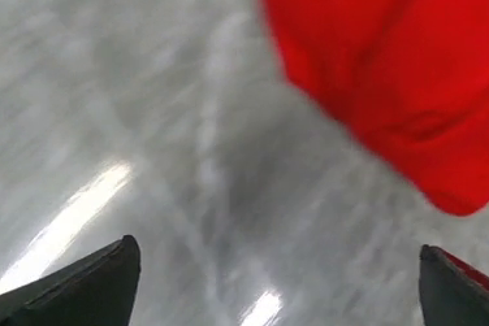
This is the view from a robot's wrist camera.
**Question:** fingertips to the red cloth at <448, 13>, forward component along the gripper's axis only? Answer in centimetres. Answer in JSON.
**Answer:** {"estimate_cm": 11.5}

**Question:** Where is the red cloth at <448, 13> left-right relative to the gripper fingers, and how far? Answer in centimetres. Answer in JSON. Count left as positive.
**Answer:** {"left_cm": -6.8}

